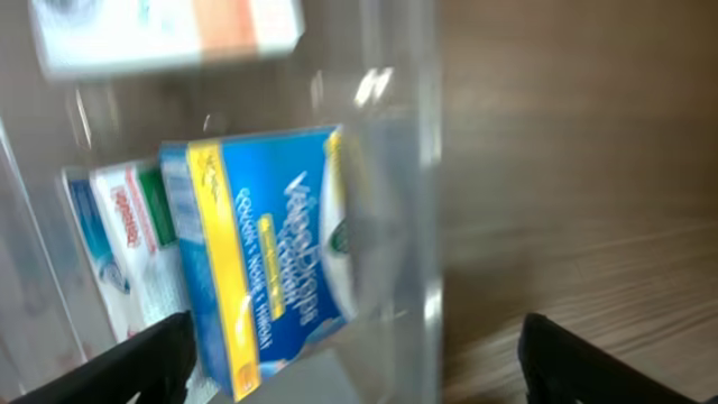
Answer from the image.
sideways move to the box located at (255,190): 4 centimeters to the left
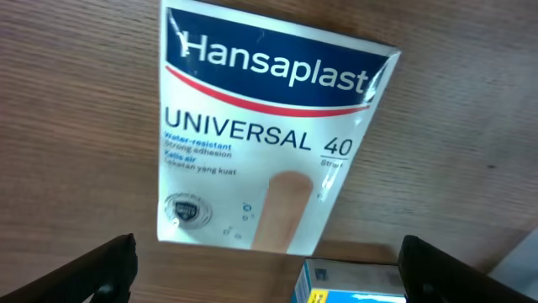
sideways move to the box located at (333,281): 5 centimeters to the right
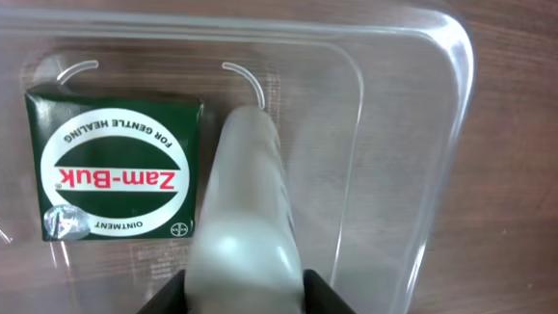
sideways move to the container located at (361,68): 6 centimeters to the right
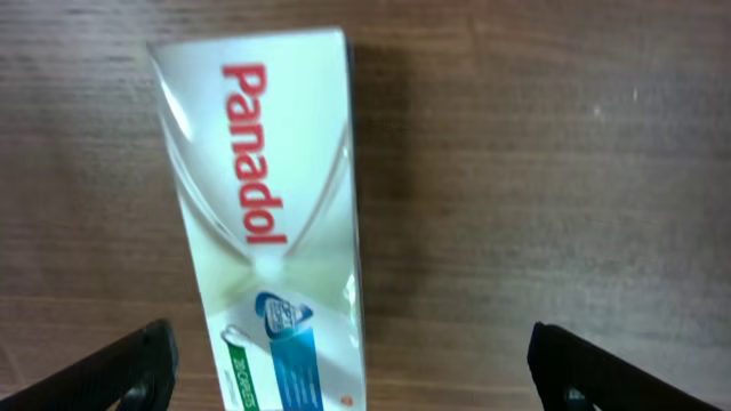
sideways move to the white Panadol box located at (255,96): 3 centimeters to the left
